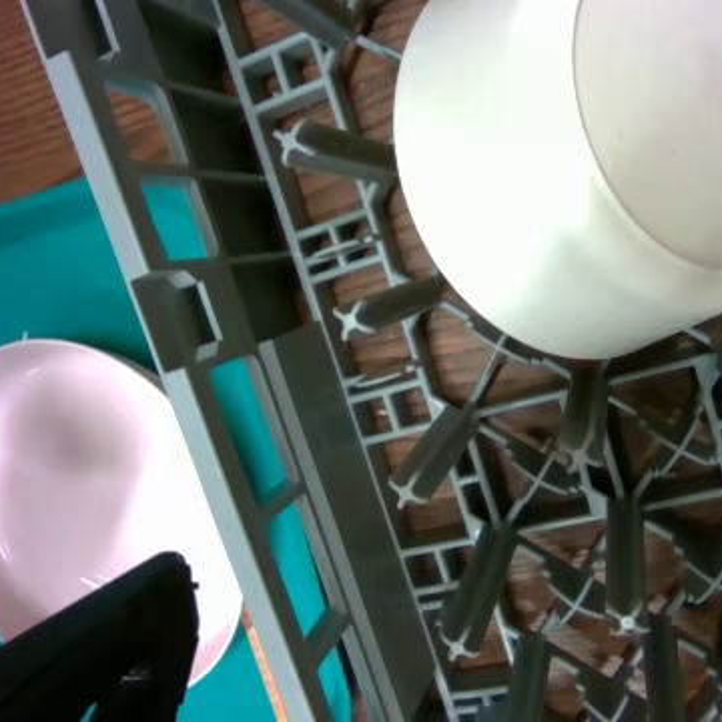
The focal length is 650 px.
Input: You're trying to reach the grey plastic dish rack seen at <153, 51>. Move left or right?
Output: left
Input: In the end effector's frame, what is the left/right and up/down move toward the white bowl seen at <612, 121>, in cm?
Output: right 3.2 centimeters and up 6.0 centimeters
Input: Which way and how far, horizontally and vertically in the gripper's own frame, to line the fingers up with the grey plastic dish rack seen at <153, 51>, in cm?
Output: left 10.3 centimeters and up 7.5 centimeters
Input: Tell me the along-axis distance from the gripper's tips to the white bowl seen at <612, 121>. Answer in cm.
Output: 7.3 centimeters
